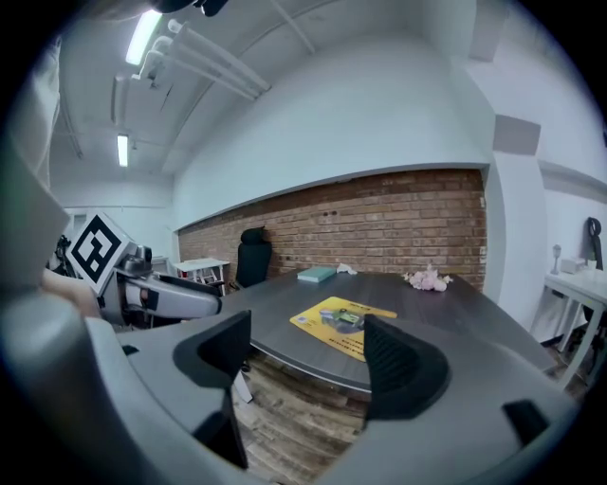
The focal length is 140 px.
- farther from lens, the spot at column 397, row 235 or the spot at column 261, row 197: spot at column 261, row 197
- depth of the spot at column 363, row 369 (mm): 234
- farthest of the spot at column 250, row 229 and the spot at column 283, row 374: spot at column 250, row 229
- the spot at column 412, row 306 range from camera (mm): 445
- depth at the spot at column 375, row 237 (mm): 913
- dist the spot at column 261, row 197 to the spot at column 412, row 306 (mm): 1330
